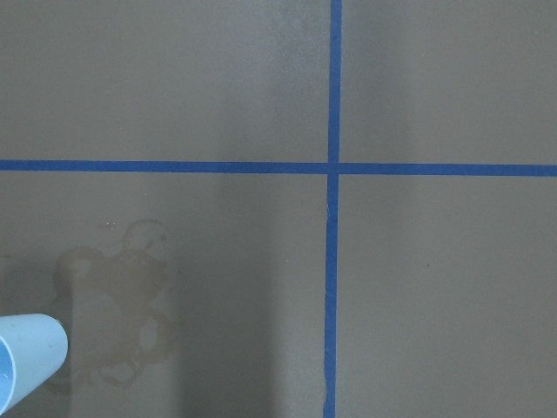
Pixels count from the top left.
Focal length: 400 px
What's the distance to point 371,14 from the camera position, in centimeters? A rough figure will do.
Roughly 36 cm.
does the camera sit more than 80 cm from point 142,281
No.
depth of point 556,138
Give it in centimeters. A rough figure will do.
Roughly 35 cm.
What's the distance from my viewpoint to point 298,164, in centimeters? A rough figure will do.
Roughly 36 cm.
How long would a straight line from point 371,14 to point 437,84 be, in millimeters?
Roughly 87 mm.
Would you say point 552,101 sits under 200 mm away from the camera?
No.
